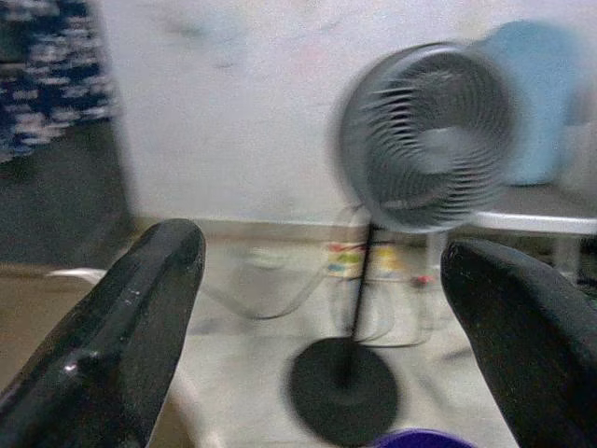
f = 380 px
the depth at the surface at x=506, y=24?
102.4 centimetres.
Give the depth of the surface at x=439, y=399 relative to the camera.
89.6 centimetres.
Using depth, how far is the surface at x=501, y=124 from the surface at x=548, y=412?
52.1 centimetres.
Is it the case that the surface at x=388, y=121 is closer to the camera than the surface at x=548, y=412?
No.
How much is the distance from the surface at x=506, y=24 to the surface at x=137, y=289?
125.7 centimetres.
